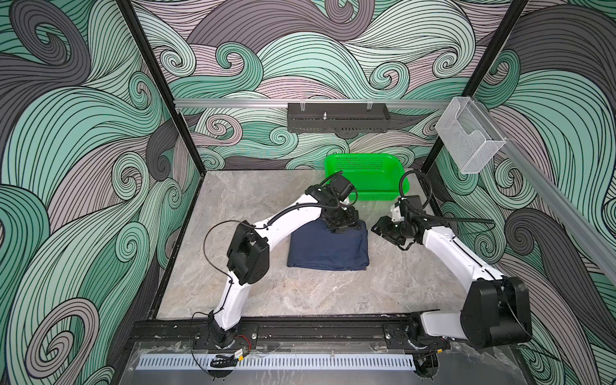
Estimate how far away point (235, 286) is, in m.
0.559
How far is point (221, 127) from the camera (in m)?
1.094
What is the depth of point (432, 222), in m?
0.618
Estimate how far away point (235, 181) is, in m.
1.212
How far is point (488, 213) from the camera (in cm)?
86.8
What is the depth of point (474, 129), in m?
0.792
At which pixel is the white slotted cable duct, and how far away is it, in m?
(377, 361), 0.712 m
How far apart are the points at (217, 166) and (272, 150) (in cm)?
33.2
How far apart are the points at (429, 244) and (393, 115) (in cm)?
67.0
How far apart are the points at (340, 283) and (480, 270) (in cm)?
49.6
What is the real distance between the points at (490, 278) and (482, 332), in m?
0.097
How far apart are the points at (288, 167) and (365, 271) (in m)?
0.665
